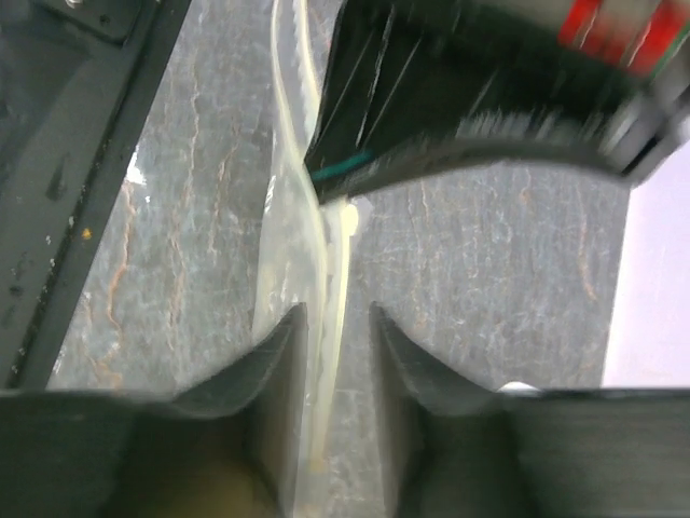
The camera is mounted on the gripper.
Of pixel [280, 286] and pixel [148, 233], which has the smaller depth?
pixel [148, 233]
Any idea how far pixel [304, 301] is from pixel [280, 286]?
about 27 mm
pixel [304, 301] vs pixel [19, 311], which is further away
pixel [304, 301]
